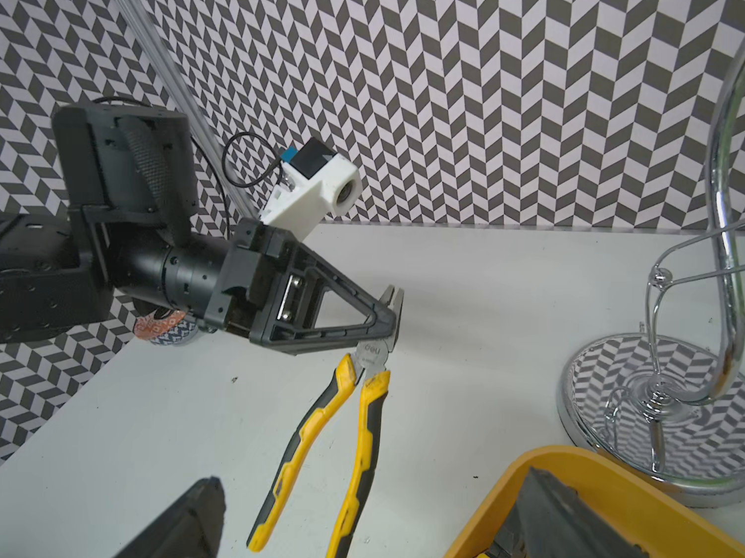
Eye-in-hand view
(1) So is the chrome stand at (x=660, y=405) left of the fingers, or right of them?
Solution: right
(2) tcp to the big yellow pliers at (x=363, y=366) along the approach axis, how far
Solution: approximately 104 millimeters
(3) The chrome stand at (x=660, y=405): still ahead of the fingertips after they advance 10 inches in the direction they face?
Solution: nope
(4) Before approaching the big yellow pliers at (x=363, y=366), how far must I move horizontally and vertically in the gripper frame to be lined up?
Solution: right 7 millimeters; down 41 millimeters
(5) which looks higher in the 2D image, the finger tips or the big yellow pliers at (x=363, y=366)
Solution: the big yellow pliers at (x=363, y=366)
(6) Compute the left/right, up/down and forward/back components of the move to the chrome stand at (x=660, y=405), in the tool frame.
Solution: right 257 millimeters; down 111 millimeters; forward 149 millimeters
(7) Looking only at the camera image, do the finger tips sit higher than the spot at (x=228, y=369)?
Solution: nope
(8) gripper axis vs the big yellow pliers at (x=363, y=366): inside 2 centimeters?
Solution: nope
